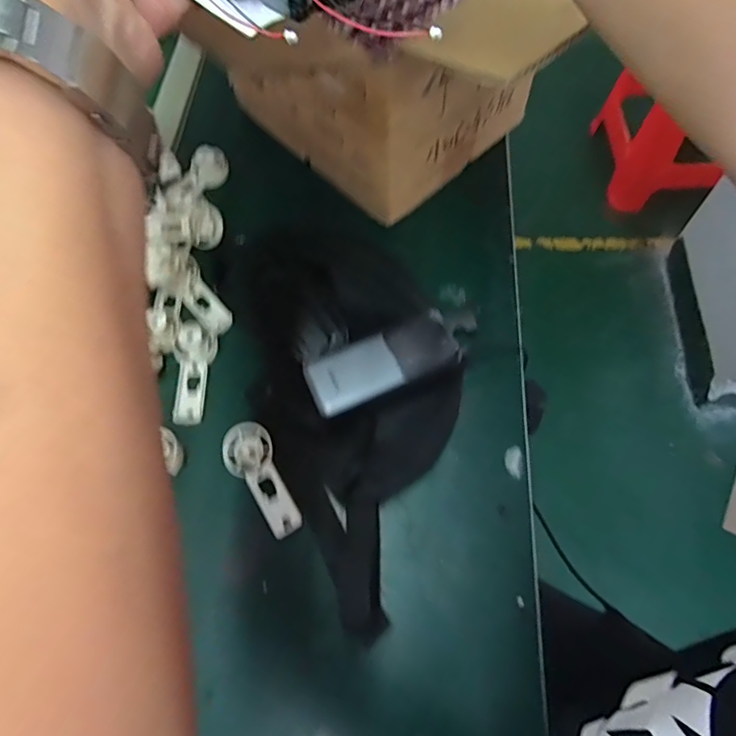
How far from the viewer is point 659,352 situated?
1.277m

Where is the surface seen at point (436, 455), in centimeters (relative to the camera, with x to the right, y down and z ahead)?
(6.1, 7.6, 43.7)

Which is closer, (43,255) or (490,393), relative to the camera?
(43,255)

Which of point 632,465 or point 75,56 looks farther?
point 632,465

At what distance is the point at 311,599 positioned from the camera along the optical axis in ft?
1.312

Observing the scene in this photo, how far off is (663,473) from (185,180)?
1159 millimetres

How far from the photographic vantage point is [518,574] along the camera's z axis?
1.302 ft

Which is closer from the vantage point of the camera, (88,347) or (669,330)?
(88,347)

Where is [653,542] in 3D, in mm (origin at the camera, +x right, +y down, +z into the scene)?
(637, 387, 1095)

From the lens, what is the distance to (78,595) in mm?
110

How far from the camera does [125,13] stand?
0.559 feet

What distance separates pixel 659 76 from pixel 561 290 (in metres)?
1.215

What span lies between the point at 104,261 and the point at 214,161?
0.483 metres

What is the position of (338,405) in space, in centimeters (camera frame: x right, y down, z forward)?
(-2.2, 3.1, 40.7)

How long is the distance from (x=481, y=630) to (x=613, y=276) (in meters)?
1.248

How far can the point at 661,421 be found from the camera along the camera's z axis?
119.5cm

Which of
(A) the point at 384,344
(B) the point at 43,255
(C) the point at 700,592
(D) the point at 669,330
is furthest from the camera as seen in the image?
(D) the point at 669,330

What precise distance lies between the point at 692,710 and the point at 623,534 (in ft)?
3.415

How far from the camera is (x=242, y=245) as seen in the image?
50.4 centimetres

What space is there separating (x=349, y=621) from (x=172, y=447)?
20.4cm

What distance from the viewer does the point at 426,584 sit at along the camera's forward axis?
0.400 m

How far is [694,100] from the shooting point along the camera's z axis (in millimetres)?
230

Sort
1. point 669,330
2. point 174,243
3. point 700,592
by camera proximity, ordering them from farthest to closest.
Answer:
point 669,330 → point 700,592 → point 174,243
